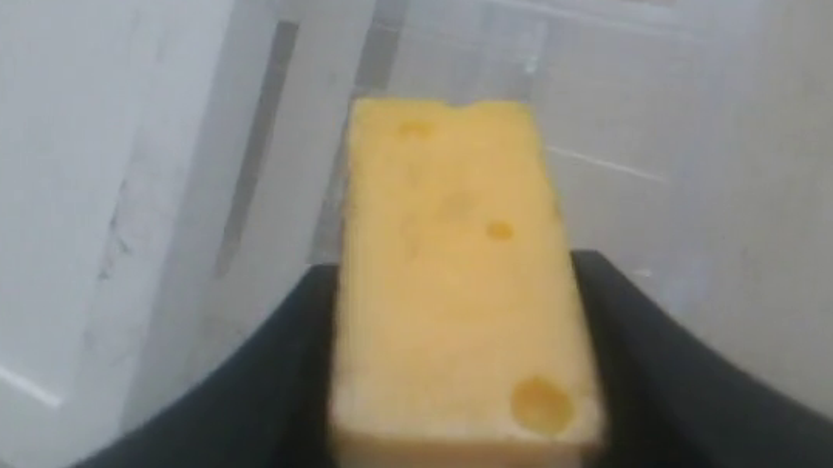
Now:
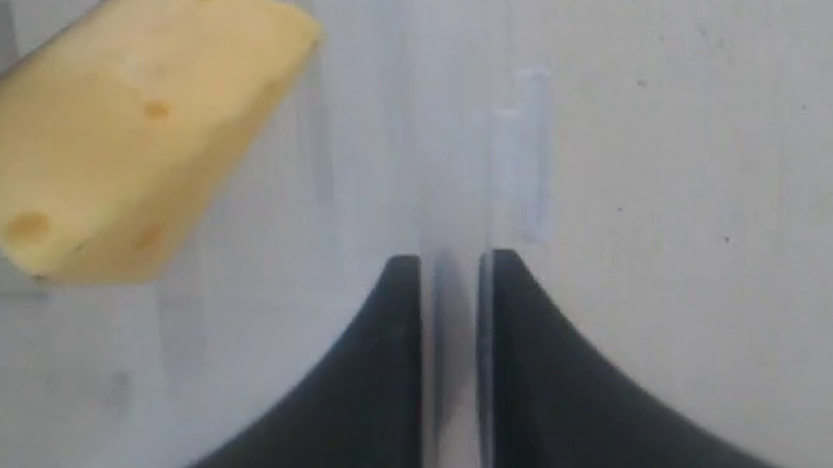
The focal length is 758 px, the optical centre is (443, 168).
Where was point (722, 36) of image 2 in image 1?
[753, 262]
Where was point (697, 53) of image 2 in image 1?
[730, 268]
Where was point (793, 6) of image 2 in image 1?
[815, 261]
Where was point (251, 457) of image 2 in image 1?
on the gripper
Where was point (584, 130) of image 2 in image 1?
hidden
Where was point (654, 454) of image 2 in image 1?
on the gripper
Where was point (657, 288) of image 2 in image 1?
hidden
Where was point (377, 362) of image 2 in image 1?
on the gripper
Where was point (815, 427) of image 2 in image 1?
out of view
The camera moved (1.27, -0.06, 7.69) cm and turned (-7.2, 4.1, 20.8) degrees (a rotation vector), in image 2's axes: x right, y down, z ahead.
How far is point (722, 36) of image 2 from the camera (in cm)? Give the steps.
Match in image 1: (753, 262)
Lens distortion: small
With the camera's turn undone = (753, 262) rotated by (7.2, -4.1, -20.8) degrees = (689, 64)
Parallax in x = 689 - 722 = -33 px
Pixels from centre = 689 - 443 = 246 px
Depth = (focal length * move right - pixels from centre * move ahead) / parallax = (758 * 1.27 - 246 * 7.69) / (-33) = (962.66 - 1891.74) / (-33) = -929.08 / (-33) = 28.2 cm
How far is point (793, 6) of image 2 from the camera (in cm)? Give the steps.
Match in image 1: (815, 261)
Lens distortion: small
With the camera's turn undone = (815, 261) rotated by (7.2, -4.1, -20.8) degrees = (744, 42)
Parallax in x = 744 - 793 = -49 px
Pixels from centre = 744 - 443 = 301 px
Depth = (focal length * move right - pixels from centre * move ahead) / parallax = (758 * 1.27 - 301 * 7.69) / (-49) = (962.66 - 2314.69) / (-49) = -1352.03 / (-49) = 27.6 cm
